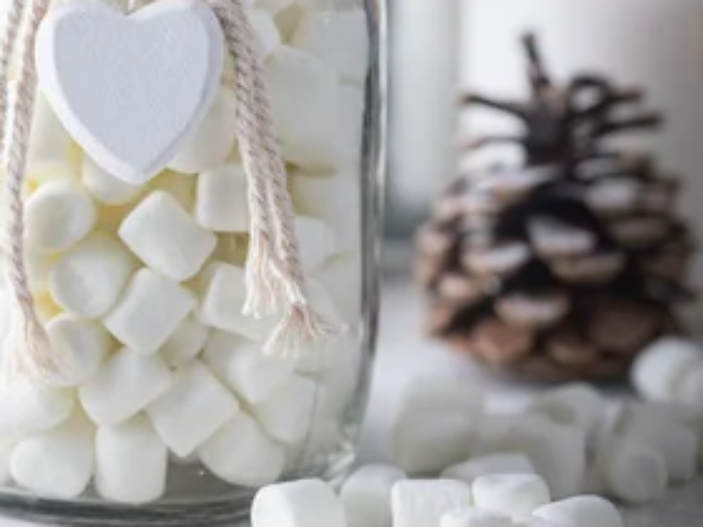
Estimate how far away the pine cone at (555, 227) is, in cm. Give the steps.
Opposite edges: (529, 32), (529, 378)
True span ≈ 6.7 cm
Apparent span = 378 - 32 = 346 px
Focal length ≈ 3110 px
Depth = focal length × true span / apparent span = 3110 × 6.7 / 346 = 60.2 cm
